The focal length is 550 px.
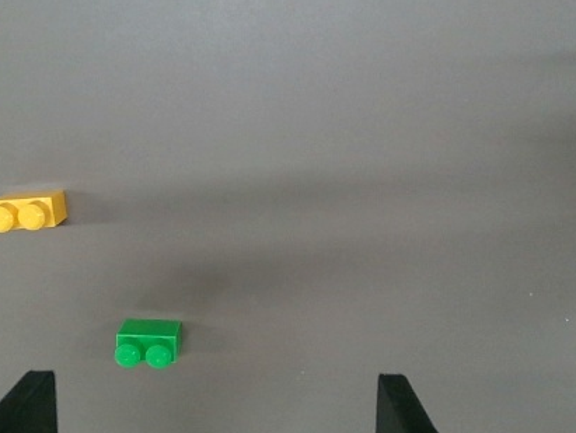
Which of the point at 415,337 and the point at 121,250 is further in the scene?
the point at 415,337

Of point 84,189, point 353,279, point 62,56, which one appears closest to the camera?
point 62,56

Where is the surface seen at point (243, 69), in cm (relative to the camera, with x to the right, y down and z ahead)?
(-4.5, -14.9, 53.8)

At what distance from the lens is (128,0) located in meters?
0.51

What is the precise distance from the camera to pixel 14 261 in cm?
57.3

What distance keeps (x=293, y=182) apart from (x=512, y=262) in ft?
0.84

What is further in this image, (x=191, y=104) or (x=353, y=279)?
(x=353, y=279)

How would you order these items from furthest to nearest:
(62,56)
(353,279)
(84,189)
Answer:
(353,279), (84,189), (62,56)

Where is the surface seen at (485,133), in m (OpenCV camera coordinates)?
(0.204, -0.087, 0.572)

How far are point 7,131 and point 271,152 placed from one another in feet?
0.90

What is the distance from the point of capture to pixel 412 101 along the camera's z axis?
1.830 feet

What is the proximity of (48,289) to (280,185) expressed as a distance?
0.913 feet

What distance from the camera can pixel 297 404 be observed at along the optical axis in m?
0.64

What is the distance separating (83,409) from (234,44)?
0.44 meters

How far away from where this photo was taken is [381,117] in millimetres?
560

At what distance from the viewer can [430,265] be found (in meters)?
0.60

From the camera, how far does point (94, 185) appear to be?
1.829ft

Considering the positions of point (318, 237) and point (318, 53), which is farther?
point (318, 237)

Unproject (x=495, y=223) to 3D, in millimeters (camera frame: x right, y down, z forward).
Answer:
(221, 6, 597)

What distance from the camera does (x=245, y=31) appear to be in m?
0.53

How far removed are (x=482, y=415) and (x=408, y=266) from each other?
8.11 inches

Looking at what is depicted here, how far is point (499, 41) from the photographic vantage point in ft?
1.80
